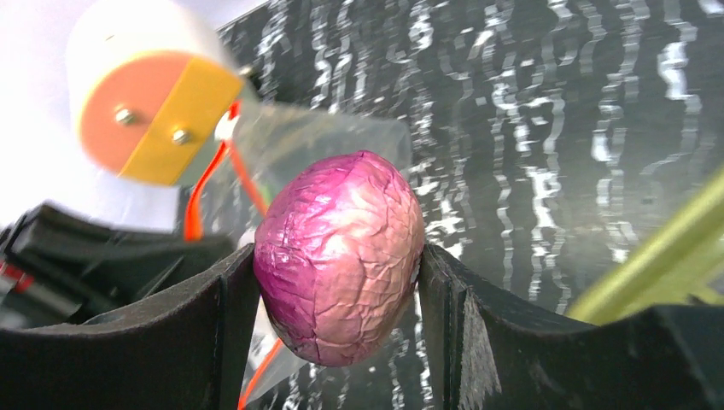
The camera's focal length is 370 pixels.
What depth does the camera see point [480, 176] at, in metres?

Roughly 0.402 m.

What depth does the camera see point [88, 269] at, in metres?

Roughly 0.224 m.

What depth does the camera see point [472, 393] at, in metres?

Roughly 0.083 m.

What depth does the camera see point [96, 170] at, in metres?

Roughly 0.686 m.

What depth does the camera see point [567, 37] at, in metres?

Roughly 0.370 m.

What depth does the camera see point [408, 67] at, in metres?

Roughly 0.479 m.

